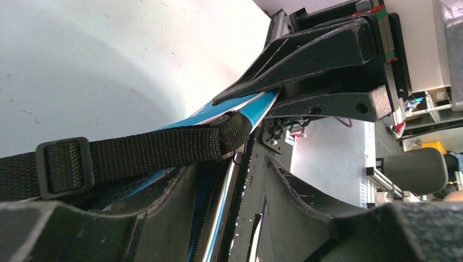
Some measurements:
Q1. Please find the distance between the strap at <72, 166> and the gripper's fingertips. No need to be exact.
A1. approx 3 inches

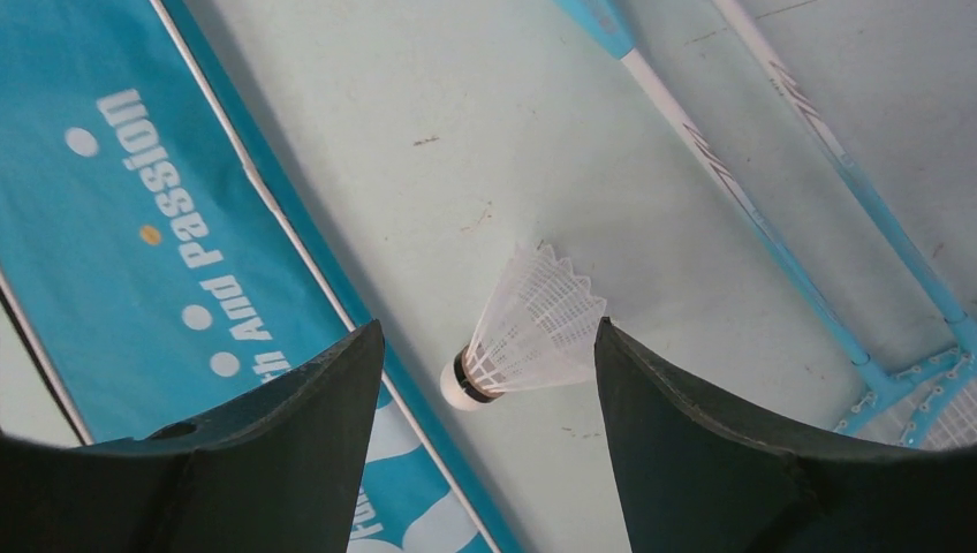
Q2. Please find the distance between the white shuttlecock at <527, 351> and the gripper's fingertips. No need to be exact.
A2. approx 3 inches

